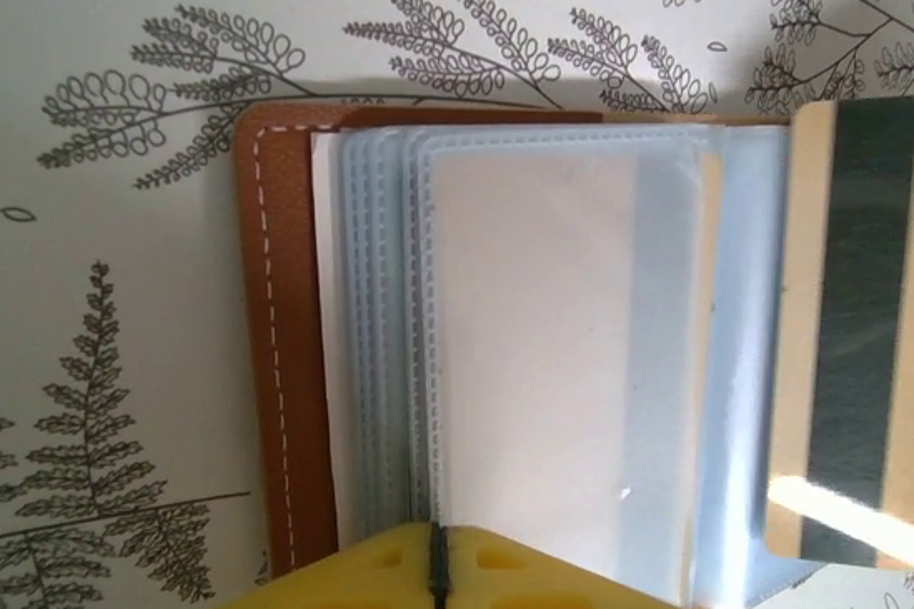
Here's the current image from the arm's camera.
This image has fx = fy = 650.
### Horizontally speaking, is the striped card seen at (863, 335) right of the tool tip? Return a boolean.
True

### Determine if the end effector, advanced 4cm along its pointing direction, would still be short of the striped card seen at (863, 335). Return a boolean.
False

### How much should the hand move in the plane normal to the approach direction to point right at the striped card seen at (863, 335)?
7.0cm right, then 2.3cm up

